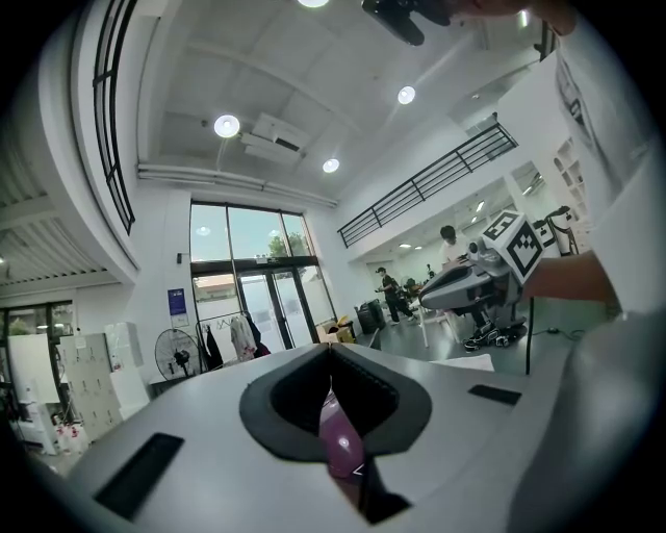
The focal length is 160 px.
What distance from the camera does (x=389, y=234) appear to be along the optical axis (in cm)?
457.2

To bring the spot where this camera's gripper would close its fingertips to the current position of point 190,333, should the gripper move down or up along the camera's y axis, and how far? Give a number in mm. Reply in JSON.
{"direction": "down", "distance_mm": 1061}

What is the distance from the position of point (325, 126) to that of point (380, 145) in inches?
77.78

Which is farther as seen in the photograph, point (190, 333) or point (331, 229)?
point (331, 229)

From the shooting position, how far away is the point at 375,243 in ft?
16.225

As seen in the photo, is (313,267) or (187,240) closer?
(187,240)

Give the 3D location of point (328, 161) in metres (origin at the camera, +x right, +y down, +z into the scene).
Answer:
(0.015, -3.132, 4.137)

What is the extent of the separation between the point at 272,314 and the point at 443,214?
5.305 metres

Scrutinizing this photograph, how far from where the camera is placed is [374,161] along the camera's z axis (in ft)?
15.946

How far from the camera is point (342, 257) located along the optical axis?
5.533 metres

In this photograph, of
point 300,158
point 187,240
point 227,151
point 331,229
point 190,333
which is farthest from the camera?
point 331,229

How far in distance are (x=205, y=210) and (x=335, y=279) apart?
13.418 feet

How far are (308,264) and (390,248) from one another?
9.923ft

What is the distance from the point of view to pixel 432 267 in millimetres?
5960

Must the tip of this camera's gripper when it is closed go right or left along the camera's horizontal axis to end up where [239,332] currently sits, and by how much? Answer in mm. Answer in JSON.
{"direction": "left", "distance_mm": 1554}

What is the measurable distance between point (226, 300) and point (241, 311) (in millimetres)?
402

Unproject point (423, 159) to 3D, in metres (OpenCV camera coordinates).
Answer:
(2.768, -3.140, 3.629)

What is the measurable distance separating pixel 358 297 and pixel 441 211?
3633 mm

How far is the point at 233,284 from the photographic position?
10.192 ft

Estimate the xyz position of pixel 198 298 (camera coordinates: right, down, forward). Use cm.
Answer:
(-249.7, 59.5, 249.8)

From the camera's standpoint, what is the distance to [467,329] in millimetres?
1940

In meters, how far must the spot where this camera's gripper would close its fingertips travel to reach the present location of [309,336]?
4.170

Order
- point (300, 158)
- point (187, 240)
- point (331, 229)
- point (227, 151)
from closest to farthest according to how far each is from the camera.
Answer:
1. point (187, 240)
2. point (227, 151)
3. point (300, 158)
4. point (331, 229)

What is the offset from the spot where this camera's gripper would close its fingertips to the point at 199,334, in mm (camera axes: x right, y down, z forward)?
(-2212, 1103, 2018)

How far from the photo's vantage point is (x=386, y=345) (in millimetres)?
2962

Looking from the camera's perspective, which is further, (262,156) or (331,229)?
(331,229)

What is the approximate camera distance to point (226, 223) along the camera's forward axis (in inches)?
136.55
